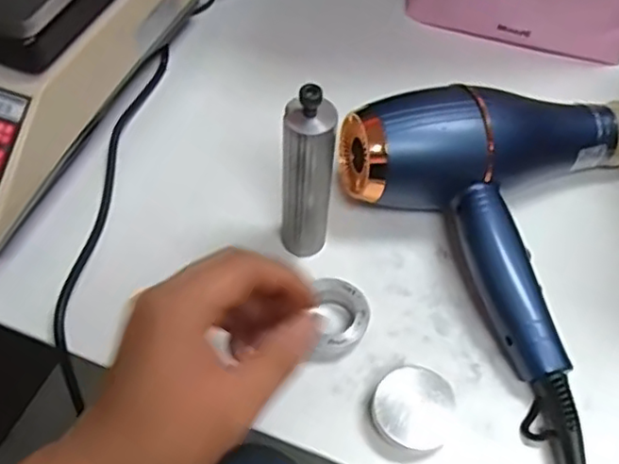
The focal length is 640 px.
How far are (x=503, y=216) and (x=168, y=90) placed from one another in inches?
11.60

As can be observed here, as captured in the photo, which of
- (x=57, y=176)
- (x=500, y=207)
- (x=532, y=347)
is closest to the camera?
(x=532, y=347)

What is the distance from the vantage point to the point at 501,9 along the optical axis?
21.70 inches

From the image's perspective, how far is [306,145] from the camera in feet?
1.19

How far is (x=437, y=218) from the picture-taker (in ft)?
1.52

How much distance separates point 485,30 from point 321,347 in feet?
1.11

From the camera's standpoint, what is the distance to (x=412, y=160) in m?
0.41

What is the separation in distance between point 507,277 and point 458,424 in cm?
9.4

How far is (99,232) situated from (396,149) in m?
0.21

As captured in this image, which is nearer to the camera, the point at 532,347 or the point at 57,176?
the point at 532,347

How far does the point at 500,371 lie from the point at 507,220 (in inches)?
3.79

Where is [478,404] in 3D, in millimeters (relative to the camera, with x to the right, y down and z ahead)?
(102, 104, 388)

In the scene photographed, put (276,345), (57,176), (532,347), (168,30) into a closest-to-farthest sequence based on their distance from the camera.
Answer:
(276,345) → (532,347) → (57,176) → (168,30)

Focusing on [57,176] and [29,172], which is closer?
[29,172]

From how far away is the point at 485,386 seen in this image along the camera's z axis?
0.40 m

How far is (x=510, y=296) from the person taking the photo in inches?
15.43

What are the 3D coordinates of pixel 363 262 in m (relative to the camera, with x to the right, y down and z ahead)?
(0.038, 0.021, 0.449)

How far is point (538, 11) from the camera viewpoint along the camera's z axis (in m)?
0.54

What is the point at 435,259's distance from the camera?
0.45 metres

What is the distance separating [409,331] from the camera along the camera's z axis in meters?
0.42

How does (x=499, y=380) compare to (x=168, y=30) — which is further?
(x=168, y=30)

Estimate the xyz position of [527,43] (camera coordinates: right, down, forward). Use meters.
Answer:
(0.195, -0.168, 0.573)

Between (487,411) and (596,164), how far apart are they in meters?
0.21
